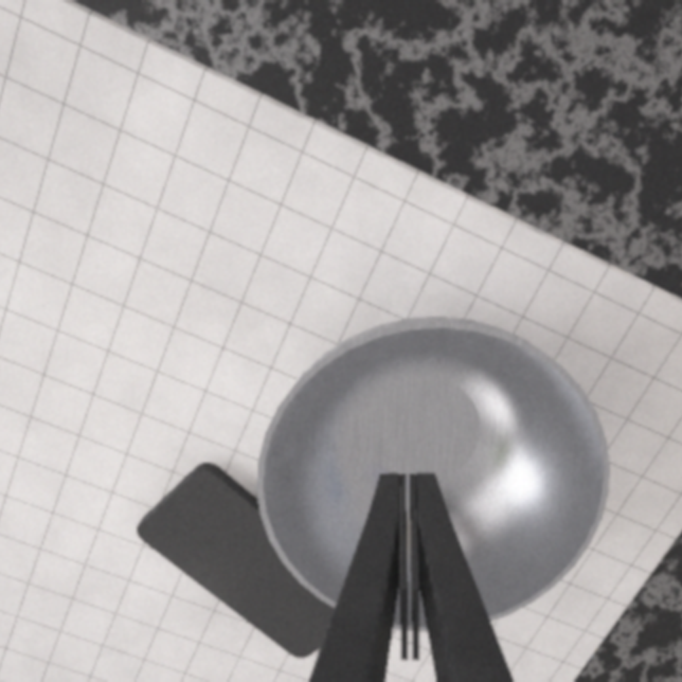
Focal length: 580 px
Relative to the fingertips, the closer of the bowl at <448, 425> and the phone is the bowl.
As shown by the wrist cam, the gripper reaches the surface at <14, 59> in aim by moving up.
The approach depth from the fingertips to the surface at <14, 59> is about 0.17 m.
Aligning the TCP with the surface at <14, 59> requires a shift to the left.
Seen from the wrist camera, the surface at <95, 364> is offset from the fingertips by 0.17 m left.
